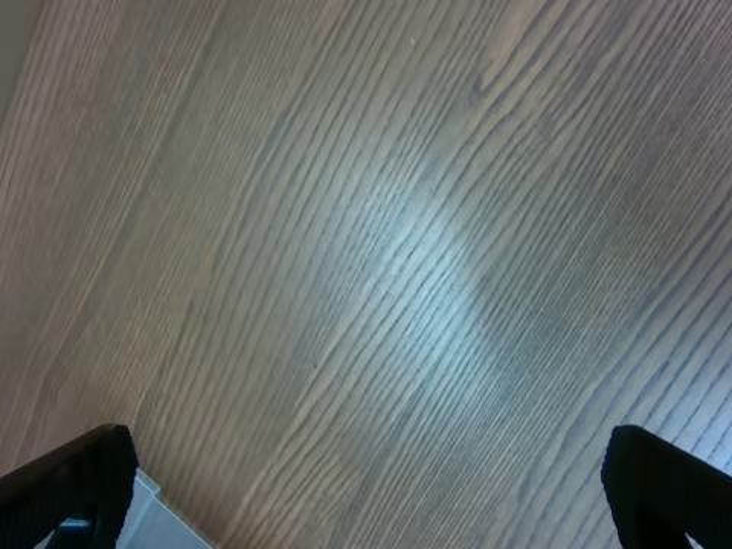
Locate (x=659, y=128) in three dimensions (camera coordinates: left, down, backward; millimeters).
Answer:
(-178, -89, -299)

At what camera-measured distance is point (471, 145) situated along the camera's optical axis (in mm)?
331

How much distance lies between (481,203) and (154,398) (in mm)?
311

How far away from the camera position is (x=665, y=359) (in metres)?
0.307

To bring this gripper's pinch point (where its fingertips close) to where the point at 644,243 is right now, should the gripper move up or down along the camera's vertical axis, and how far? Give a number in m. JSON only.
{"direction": "up", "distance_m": 0.054}

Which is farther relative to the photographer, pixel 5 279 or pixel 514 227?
pixel 5 279

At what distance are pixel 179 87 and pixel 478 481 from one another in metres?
0.374

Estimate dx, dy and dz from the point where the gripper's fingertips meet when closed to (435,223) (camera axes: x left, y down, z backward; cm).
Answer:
(-4.9, -7.0, -24.7)

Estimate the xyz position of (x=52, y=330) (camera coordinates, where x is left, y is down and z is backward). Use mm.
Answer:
(286, 51, -445)

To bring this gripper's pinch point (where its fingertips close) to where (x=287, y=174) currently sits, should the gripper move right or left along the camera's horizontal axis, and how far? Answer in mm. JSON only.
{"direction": "left", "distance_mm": 58}

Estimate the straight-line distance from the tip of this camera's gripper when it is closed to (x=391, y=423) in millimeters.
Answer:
276

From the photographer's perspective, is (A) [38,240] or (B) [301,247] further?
(A) [38,240]

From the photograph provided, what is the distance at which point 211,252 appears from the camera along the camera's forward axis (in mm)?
393

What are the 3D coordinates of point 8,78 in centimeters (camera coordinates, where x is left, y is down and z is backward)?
(32.1, -17.6, -43.6)

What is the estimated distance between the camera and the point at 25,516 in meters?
0.068

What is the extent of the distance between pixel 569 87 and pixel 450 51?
0.081m

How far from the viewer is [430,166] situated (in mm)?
340

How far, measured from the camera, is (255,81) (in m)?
0.372

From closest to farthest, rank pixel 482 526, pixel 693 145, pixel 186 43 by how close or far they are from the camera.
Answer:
pixel 693 145, pixel 482 526, pixel 186 43

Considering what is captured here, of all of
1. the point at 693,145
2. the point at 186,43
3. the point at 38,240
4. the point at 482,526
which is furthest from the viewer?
the point at 38,240

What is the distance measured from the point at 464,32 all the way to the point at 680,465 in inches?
12.51

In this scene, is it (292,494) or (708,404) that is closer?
(708,404)

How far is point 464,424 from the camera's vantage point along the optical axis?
345 millimetres

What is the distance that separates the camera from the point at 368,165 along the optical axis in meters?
0.352

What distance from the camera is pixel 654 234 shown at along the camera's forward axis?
11.97 inches

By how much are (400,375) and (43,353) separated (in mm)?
336

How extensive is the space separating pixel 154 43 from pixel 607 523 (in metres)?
0.485
